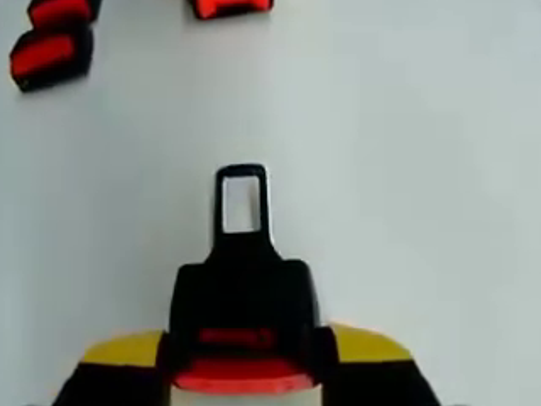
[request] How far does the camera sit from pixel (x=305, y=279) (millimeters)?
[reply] 121 millimeters
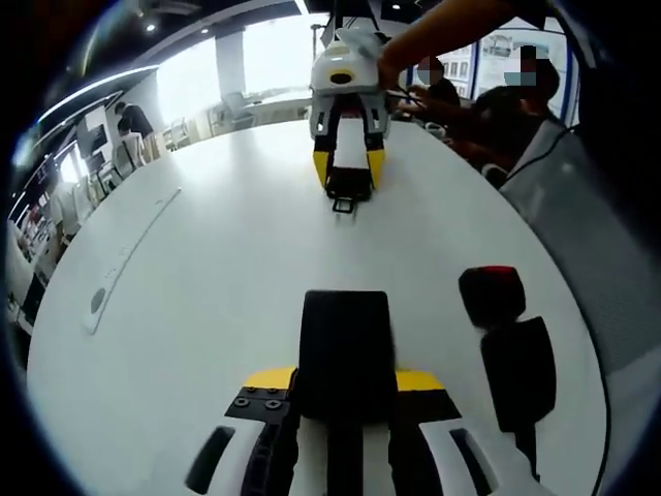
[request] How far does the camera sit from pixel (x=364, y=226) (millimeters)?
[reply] 230 millimeters
